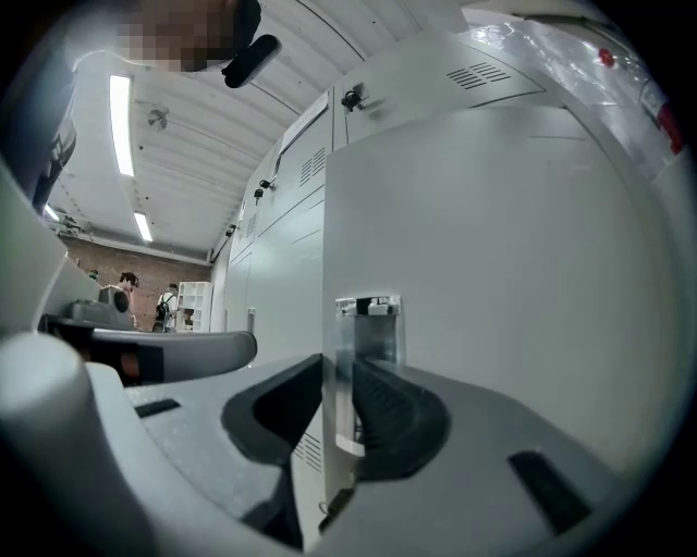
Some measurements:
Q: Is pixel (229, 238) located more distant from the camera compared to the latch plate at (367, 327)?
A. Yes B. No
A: A.
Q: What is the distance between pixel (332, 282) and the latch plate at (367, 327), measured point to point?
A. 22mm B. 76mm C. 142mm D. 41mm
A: D.
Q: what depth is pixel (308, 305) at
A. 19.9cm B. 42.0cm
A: A.
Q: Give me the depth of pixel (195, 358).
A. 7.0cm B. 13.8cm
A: A.
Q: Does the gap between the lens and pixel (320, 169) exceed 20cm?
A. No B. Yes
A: B.
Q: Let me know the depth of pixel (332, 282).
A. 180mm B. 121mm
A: B.
